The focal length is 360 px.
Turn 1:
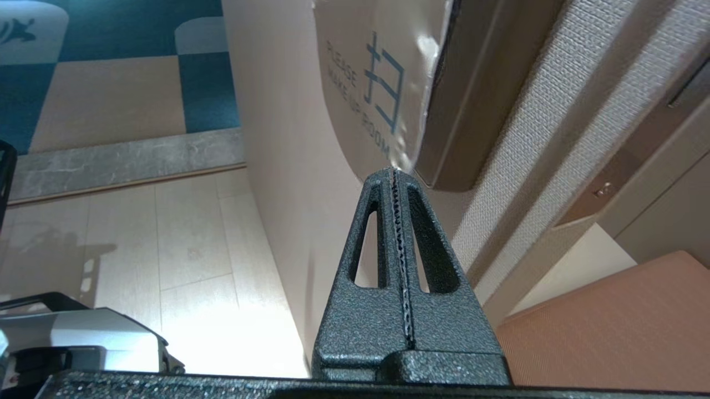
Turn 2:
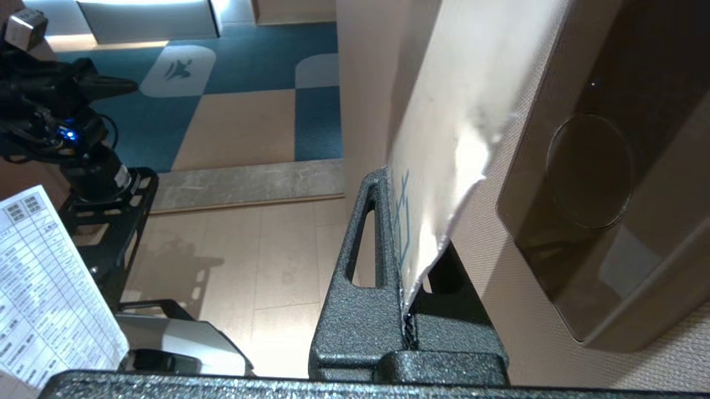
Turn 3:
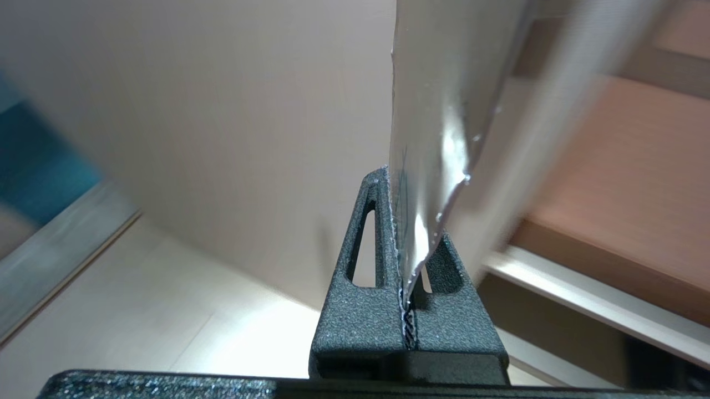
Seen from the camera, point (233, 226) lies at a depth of 29.9 inches.
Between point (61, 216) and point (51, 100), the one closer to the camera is point (51, 100).
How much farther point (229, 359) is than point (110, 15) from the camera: 21.3 inches.
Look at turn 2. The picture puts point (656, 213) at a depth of 3.3 inches.
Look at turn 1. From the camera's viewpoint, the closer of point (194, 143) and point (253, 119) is point (253, 119).
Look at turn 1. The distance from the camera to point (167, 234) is 44.7 inches.
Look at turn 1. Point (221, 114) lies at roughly 61.7 inches from the camera.
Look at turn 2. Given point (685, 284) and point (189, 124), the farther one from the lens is point (189, 124).
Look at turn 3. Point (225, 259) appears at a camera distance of 40.2 inches.
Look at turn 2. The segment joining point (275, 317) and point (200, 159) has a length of 36.0 inches.
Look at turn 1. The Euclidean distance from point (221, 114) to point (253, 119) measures 34.5 inches.
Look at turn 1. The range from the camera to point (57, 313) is 26.9 inches.
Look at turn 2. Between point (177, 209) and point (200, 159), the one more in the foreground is point (177, 209).
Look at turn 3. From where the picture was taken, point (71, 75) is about 22.4 inches away.
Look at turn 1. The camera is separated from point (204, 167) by 52.5 inches.
